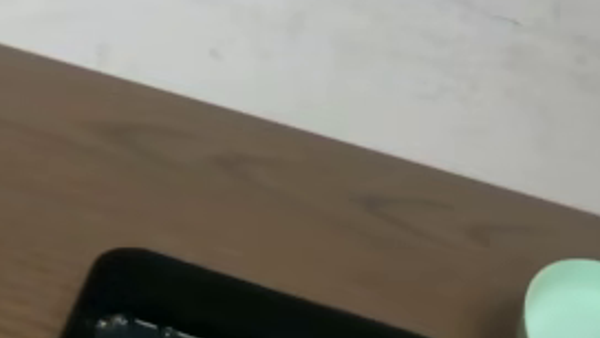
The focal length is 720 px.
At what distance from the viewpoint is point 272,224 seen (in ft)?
1.53

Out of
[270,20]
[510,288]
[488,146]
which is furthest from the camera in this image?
[488,146]

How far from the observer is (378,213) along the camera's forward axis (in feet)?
1.75

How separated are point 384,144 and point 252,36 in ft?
0.49

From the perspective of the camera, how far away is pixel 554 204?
2.204ft

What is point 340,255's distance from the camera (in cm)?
46.7

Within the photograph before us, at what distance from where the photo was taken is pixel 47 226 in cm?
38.3

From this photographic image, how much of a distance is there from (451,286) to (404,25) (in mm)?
216

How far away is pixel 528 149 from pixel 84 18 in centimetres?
39.0

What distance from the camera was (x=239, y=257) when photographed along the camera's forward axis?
0.42 m

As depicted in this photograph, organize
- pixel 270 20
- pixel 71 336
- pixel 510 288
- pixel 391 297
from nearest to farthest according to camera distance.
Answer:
pixel 71 336 < pixel 391 297 < pixel 510 288 < pixel 270 20

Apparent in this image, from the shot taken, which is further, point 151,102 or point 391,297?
point 151,102

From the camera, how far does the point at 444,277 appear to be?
489 mm

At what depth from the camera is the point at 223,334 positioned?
34.3cm

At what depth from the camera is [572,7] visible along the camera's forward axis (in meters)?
0.59

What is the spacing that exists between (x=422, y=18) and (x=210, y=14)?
0.543ft

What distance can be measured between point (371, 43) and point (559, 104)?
0.17 meters

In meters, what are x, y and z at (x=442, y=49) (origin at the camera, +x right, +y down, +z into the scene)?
(0.111, -0.094, 0.600)

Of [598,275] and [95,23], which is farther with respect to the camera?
[95,23]

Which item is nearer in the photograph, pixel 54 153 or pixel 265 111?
pixel 54 153

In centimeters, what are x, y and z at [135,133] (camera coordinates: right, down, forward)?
(-11.8, -2.5, 50.5)

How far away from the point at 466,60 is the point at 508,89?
4.6 cm

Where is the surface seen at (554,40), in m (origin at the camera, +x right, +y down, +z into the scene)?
(0.200, -0.100, 0.606)
